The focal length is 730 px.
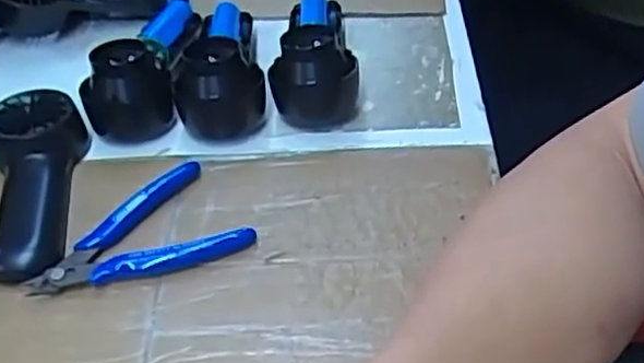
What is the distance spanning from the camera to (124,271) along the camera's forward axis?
1.337ft

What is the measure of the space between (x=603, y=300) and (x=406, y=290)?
0.366ft

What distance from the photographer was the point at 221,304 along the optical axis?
1.306ft

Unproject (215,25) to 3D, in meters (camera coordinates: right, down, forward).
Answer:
(-0.083, -0.122, 0.576)

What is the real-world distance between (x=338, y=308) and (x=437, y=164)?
0.128m

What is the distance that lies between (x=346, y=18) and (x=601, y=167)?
11.95 inches

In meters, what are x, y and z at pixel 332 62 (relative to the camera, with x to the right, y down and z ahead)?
(0.007, -0.078, 0.485)

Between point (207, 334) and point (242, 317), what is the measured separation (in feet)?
0.065

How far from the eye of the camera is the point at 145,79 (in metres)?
0.486

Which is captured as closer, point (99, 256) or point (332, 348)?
point (332, 348)

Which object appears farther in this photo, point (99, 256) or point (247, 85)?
point (247, 85)

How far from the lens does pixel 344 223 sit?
1.424 feet

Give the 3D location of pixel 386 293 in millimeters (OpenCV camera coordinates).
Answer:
(35, 61, 398)

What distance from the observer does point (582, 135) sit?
377 mm

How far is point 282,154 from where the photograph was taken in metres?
0.486

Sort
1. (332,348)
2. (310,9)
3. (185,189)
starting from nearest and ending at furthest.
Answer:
(332,348) → (185,189) → (310,9)

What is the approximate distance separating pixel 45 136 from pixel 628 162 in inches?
13.66

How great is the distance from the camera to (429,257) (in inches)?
16.28

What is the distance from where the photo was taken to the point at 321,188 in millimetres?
458

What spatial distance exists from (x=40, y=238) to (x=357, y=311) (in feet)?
0.605

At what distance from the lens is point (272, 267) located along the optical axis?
41.5 centimetres

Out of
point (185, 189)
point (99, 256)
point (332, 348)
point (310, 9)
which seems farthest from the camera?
point (310, 9)

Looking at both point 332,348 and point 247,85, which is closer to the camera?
point 332,348
